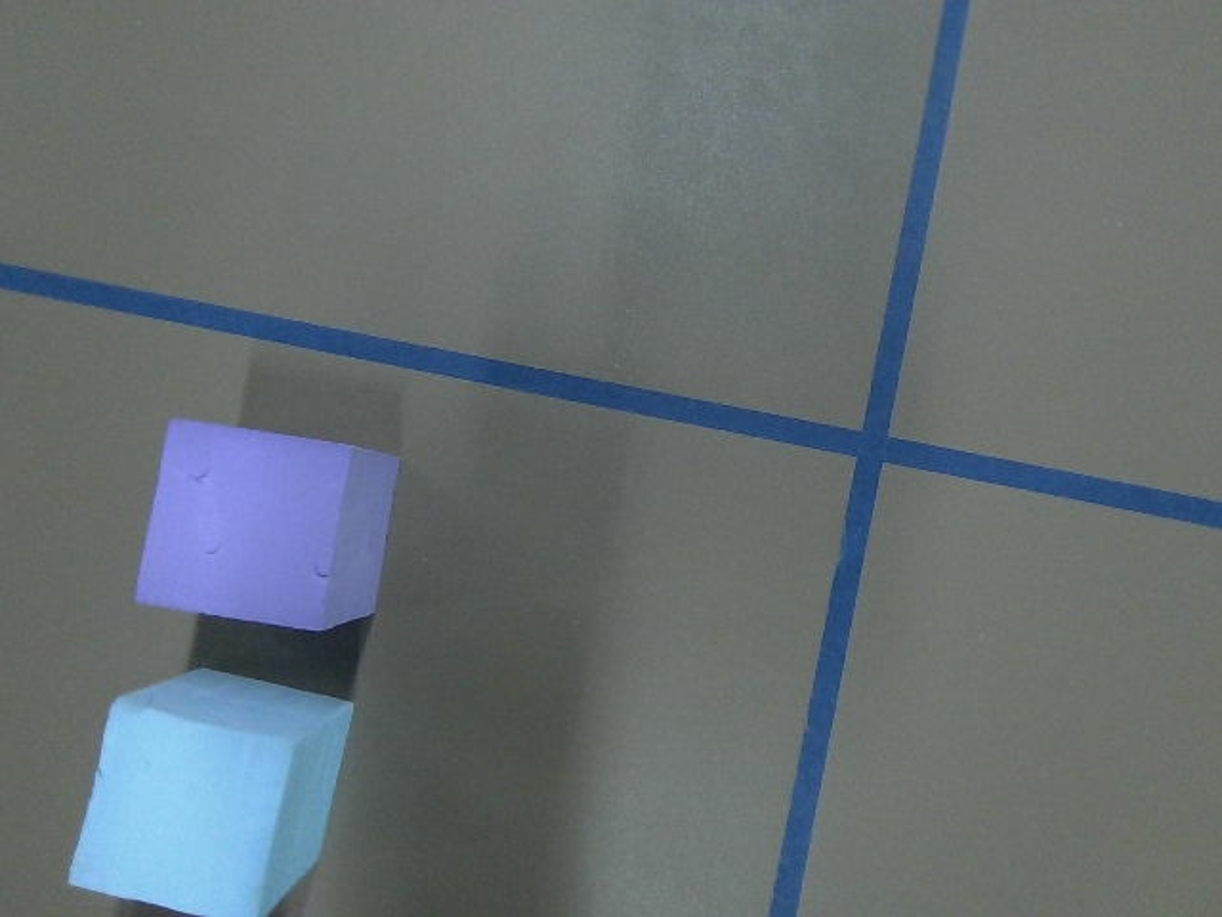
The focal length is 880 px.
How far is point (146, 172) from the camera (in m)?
0.344
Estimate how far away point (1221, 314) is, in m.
0.353
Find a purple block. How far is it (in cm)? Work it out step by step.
Position in the image: (270, 524)
Opposite edges: (153, 509), (385, 547)
Span in pixels = sqrt((385 - 153)^2 + (547 - 509)^2) = 235 px
Actual span: about 8.1 cm
Distance = focal length * actual span / span in pixels = 880 * 8.1 / 235 = 30.3 cm
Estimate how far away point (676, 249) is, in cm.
34.8
